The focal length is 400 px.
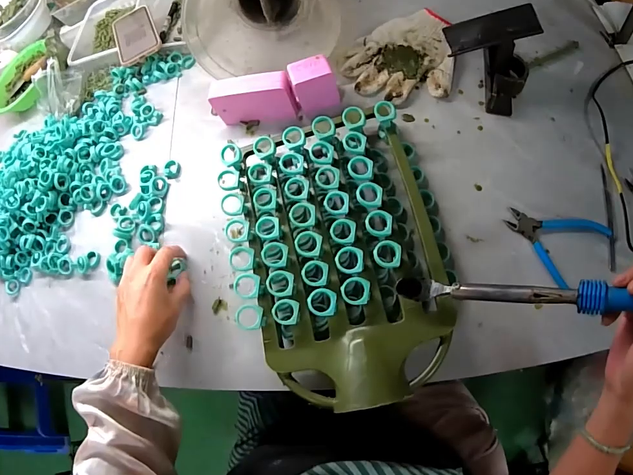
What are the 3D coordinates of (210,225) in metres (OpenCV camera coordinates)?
(-0.139, -0.016, 0.513)

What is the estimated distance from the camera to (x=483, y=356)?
0.403m

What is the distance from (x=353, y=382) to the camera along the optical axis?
359 millimetres

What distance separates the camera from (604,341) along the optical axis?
37.4cm

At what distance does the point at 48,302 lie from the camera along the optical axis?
0.524m

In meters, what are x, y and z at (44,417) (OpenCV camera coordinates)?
(-0.890, 0.626, 1.015)

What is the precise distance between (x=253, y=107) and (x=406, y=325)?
36.7 cm

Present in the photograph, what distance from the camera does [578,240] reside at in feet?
1.362

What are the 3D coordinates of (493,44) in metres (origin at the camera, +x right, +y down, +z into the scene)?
(0.249, -0.251, 0.450)

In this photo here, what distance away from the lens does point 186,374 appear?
45.8 cm

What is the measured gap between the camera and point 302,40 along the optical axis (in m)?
0.535

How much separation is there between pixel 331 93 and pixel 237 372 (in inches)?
14.67

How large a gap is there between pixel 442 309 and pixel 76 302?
0.503 m

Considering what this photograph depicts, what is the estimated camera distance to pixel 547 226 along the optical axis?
0.427 m

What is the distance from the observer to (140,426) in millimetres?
336

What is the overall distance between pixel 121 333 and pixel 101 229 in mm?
244

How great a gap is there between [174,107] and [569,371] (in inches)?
41.78
